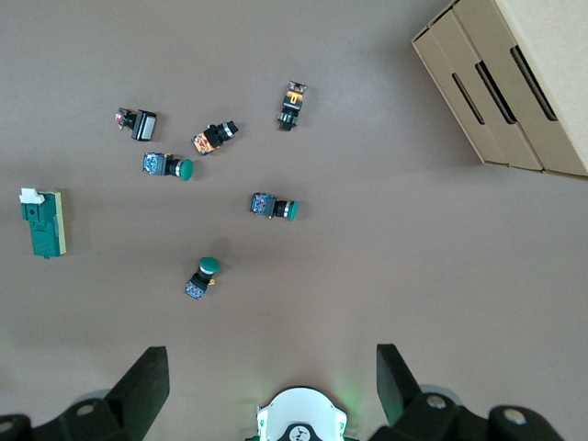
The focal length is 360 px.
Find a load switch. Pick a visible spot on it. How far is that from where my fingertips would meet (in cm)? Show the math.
Where the fingertips would meet: pixel (272, 351), depth ≈ 16.4 cm
Load switch: pixel (42, 225), depth ≈ 63.9 cm
Ahead = object depth − fingertip depth = 63.9 − 16.4 = 47.5 cm
Right of the fingertips ≈ -44.9 cm
Down from the fingertips ≈ -5.3 cm
Total distance = √(ahead² + right² + down²) = √(47.5² + (-44.9)² + (-5.3)²) = 65.6 cm
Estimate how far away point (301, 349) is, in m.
0.719
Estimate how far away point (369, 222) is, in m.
0.650
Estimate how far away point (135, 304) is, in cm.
71.0
